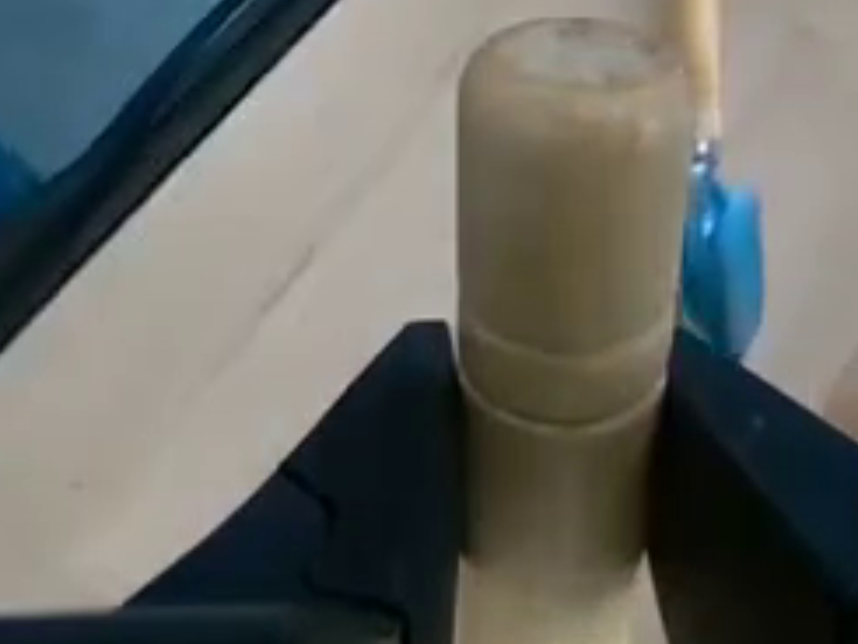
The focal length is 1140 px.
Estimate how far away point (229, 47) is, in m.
0.39
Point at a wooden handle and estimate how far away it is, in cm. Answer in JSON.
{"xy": [576, 96], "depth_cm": 8.0}
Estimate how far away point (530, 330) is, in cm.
8.7
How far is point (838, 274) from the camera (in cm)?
39.8
